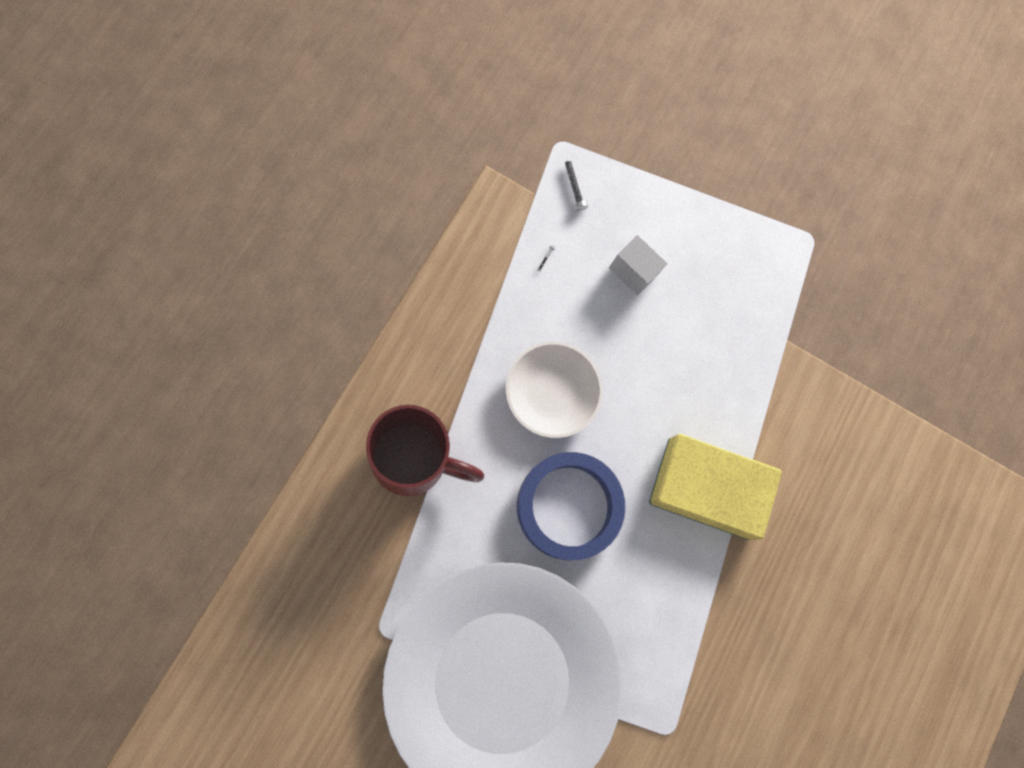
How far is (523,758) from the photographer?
0.835 meters

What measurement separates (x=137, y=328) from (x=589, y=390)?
1.179m

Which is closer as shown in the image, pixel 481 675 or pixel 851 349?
pixel 481 675

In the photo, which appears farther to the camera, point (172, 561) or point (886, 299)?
point (886, 299)

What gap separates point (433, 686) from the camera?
0.840 m

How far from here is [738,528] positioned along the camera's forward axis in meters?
0.870

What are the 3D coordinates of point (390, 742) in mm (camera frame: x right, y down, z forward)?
(-110, 325, 833)

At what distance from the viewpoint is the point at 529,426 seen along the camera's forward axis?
0.879 metres

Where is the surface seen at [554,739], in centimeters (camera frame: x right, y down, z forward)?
(3.9, 32.5, 84.1)

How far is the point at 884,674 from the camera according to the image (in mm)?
895

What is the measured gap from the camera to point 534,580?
857 mm

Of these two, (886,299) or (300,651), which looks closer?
(300,651)

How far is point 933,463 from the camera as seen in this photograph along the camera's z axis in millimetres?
942

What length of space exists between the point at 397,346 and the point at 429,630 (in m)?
0.272

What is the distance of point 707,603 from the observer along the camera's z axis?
887mm

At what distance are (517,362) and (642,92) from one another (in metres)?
1.280

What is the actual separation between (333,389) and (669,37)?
1.060m
